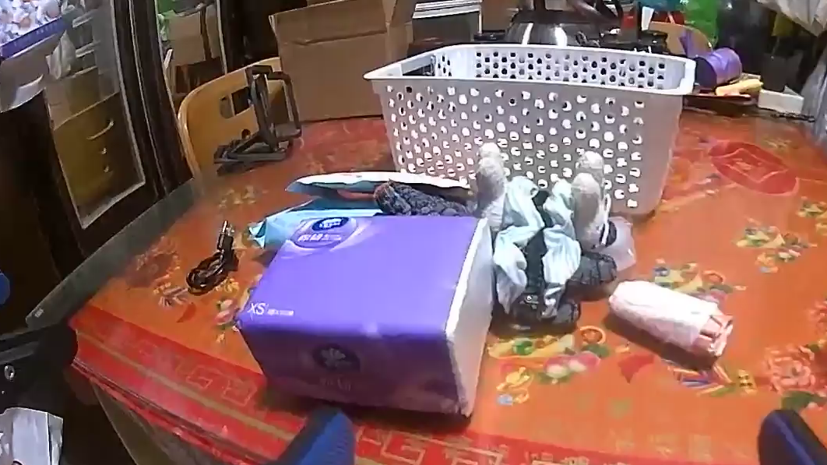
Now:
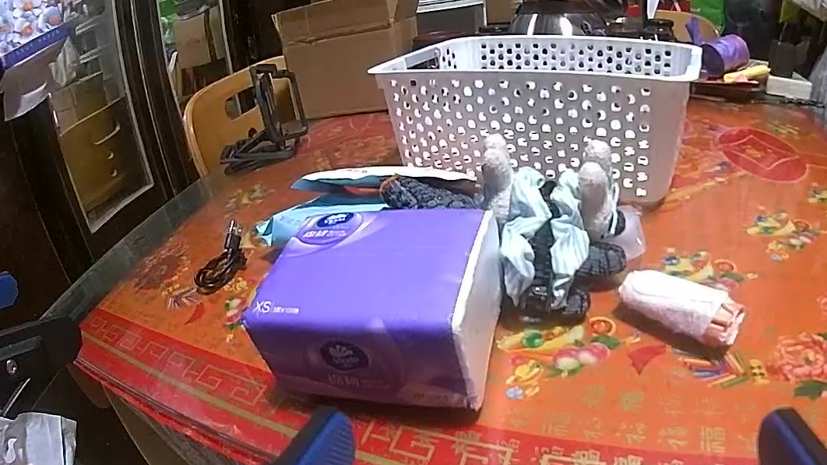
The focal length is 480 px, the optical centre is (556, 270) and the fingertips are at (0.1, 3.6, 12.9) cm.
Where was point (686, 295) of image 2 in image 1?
[675, 306]
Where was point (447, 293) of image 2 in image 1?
[441, 299]
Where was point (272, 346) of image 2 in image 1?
[266, 347]
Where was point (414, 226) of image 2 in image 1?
[408, 232]
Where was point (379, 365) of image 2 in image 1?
[372, 369]
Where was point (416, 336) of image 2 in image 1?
[410, 341]
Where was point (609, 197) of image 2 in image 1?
[601, 208]
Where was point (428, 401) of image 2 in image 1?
[420, 406]
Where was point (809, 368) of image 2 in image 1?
[796, 379]
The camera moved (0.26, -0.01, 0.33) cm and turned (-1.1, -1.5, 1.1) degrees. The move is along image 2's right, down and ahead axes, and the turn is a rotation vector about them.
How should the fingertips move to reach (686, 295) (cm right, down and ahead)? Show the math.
Same point in image 1: (675, 306)
Lens distortion: small
Corrected for the turn = (675, 306) rotated by (1.1, 1.5, -1.1) degrees = (689, 295)
Disparity in x = 689 - 686 = 3 px, too small to triangulate
Depth ≈ 27.9 cm
Right of the camera ≈ 7.7 cm
Down from the camera ≈ 1.5 cm
From the fingertips = (right, down, depth) - fingertips = (7.7, 1.5, 27.9) - (0.1, 3.6, 12.9) = (7.6, -2.1, 15.0) cm
Would the fingertips close on that exact spot? no
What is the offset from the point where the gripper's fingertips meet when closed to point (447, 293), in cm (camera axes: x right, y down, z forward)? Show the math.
Same point in image 1: (441, 299)
Lens distortion: small
Corrected for the turn = (441, 299) rotated by (1.1, 1.5, -1.1) degrees = (455, 292)
Disparity in x = 455 - 447 = 8 px, too small to triangulate
Depth ≈ 20.9 cm
Right of the camera ≈ -4.9 cm
Down from the camera ≈ 1.0 cm
From the fingertips = (right, down, depth) - fingertips = (-4.9, 1.0, 20.9) - (0.1, 3.6, 12.9) = (-5.0, -2.6, 8.0) cm
Would the fingertips close on that exact spot? no
